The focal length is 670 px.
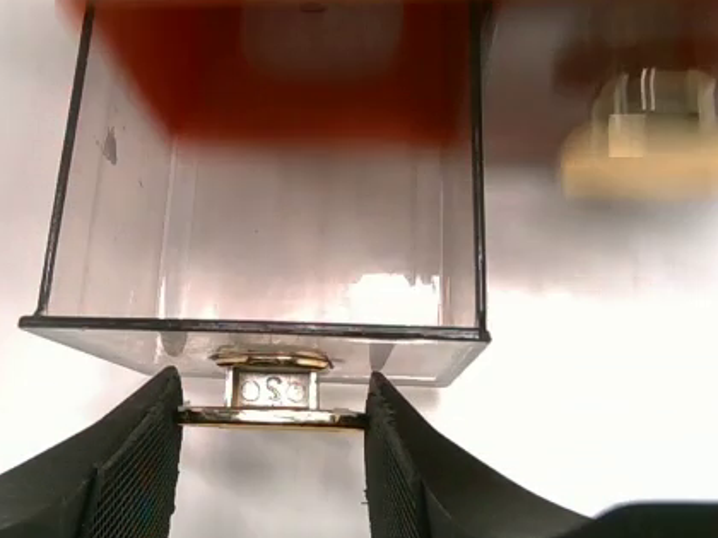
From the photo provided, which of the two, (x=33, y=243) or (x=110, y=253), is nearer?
(x=110, y=253)

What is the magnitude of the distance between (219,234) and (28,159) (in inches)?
2.63

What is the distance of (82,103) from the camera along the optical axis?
134mm

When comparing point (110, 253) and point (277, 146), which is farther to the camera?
point (277, 146)

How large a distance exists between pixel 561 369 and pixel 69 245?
0.125 meters

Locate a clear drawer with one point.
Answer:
[267,262]

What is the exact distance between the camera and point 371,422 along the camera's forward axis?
11.1 cm

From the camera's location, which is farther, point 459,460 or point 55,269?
point 55,269

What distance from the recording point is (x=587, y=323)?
0.595ft

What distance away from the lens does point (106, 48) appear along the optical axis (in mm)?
145

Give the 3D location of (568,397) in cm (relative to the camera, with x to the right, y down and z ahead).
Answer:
(5.4, 3.3, 17.6)

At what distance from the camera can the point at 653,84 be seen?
0.147m

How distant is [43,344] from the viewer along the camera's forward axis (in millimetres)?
184

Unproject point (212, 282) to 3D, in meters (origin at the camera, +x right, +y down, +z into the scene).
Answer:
(-0.042, 0.004, 0.187)

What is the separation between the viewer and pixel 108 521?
8.0 centimetres

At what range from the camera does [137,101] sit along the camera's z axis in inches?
6.52

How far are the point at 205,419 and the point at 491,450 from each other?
80 mm

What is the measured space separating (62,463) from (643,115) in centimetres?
13.1
